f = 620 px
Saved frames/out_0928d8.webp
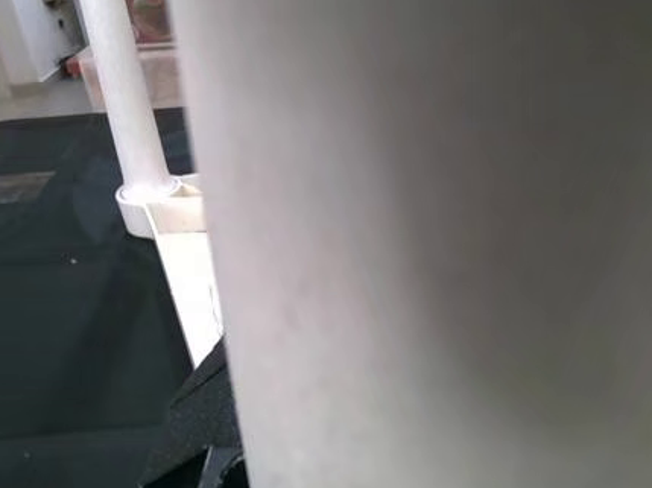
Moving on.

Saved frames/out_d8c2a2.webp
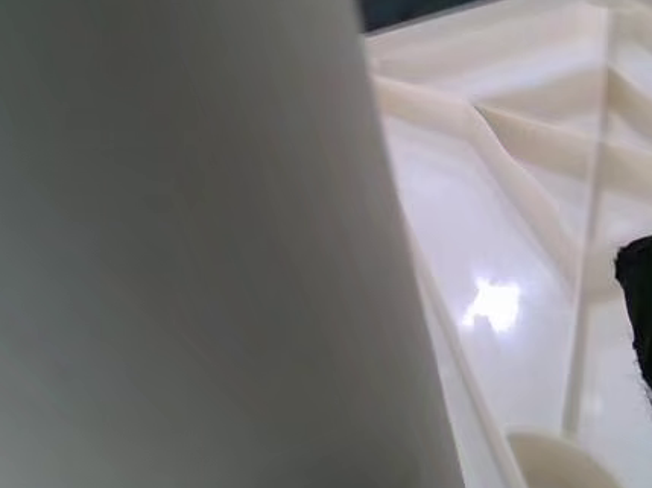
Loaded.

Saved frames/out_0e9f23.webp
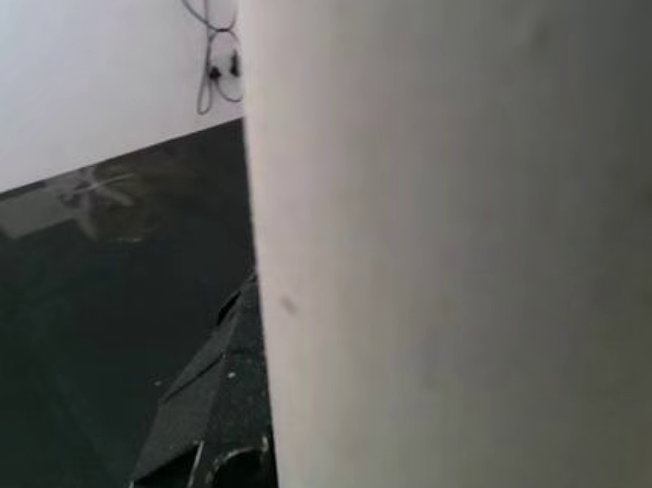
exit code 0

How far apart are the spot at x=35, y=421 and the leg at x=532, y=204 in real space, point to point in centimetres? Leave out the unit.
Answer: 38.0
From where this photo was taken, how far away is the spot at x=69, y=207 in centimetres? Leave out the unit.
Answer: 53.9
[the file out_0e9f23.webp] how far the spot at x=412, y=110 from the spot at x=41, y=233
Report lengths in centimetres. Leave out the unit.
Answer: 52.0
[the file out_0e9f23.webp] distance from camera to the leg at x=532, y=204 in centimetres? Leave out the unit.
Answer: 4.2
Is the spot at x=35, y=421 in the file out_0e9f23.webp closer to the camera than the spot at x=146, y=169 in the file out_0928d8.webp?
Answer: Yes.
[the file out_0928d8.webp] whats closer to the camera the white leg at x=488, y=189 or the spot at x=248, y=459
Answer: white leg at x=488, y=189
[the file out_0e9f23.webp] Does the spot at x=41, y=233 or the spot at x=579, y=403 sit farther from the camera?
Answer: spot at x=41, y=233
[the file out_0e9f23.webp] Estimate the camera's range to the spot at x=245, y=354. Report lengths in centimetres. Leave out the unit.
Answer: 7.5
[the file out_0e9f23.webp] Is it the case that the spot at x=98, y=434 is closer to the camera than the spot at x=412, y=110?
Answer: No.
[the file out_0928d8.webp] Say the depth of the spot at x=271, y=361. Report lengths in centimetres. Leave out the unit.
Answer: 5.9
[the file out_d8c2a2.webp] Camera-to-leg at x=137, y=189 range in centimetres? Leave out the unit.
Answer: 4.8
